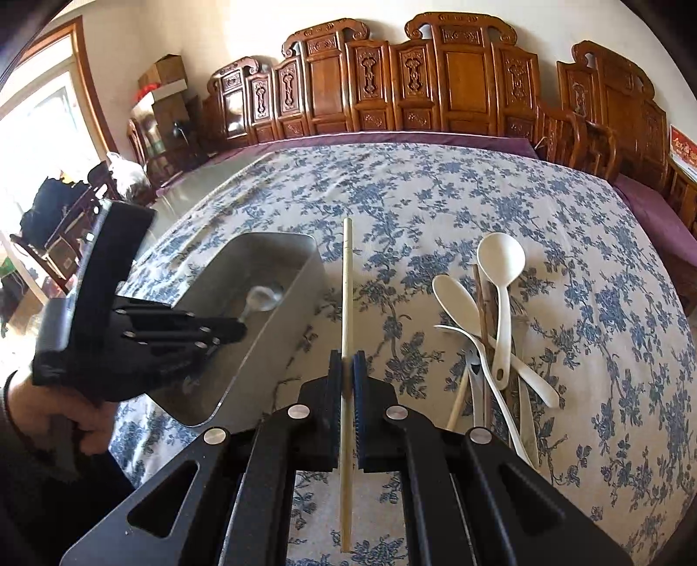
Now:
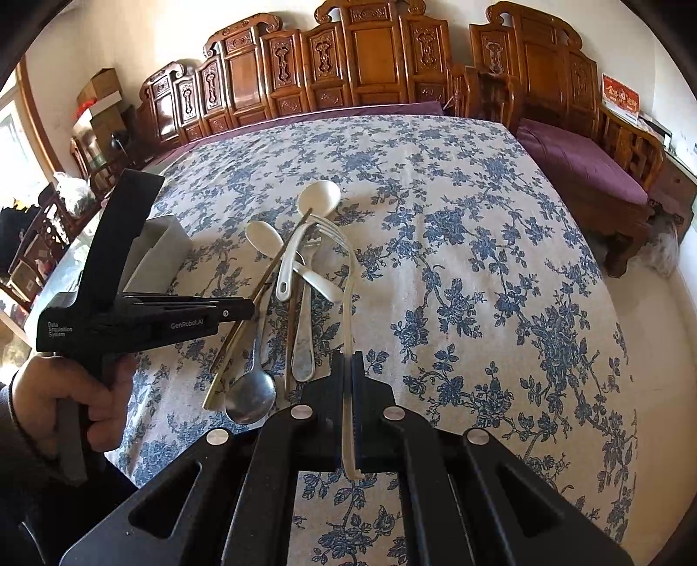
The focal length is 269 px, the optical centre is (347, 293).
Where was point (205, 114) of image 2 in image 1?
[279, 116]
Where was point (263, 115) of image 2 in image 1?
[344, 126]
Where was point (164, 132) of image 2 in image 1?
[231, 128]
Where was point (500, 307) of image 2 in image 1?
[651, 396]
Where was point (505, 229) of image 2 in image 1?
[646, 315]
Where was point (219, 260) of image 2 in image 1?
[384, 315]
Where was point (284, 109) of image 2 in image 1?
[367, 123]
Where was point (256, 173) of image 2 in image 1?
[389, 197]
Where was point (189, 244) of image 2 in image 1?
[326, 280]
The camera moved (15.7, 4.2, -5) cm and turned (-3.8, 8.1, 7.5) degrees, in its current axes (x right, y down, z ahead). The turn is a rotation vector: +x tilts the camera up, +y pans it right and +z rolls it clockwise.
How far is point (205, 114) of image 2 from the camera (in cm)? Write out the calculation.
Same point in image 1: (279, 116)
Lens distortion: too large to triangulate
Estimated depth ≈ 120.1 cm
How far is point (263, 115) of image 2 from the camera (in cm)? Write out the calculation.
Same point in image 1: (344, 126)
Lens distortion: too large to triangulate
Estimated depth ≈ 116.8 cm
